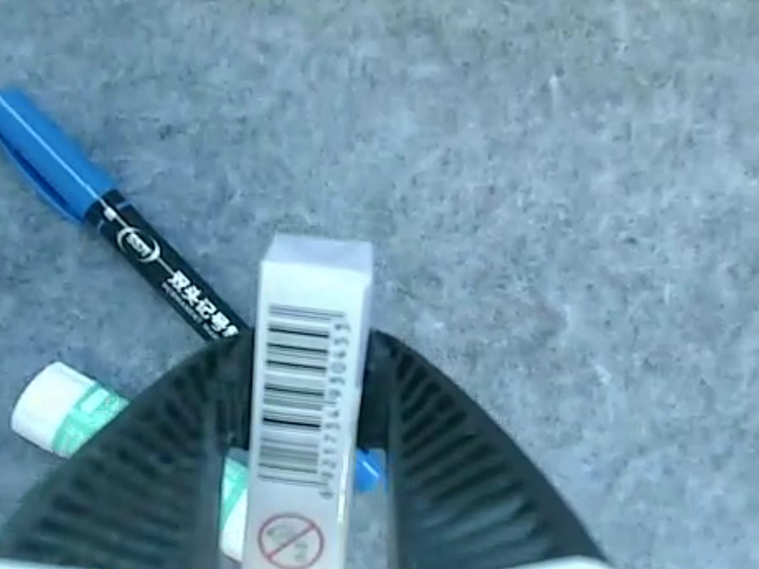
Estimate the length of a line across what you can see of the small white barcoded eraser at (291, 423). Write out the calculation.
True span ≈ 1.7 cm
Edge pixels: (251, 421), (356, 427)
Span in pixels = √((356 − 251)² + (427 − 421)²) = 105 px
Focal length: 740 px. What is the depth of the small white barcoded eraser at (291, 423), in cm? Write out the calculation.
Depth = focal length × true span / span in pixels = 740 × 1.7 / 105 = 12.0 cm
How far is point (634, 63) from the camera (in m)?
0.184
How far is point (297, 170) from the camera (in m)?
0.193
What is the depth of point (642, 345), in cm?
18.3
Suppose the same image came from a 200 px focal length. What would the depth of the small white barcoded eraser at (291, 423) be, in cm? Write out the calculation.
Depth = focal length × true span / span in pixels = 200 × 1.7 / 105 = 3.2 cm
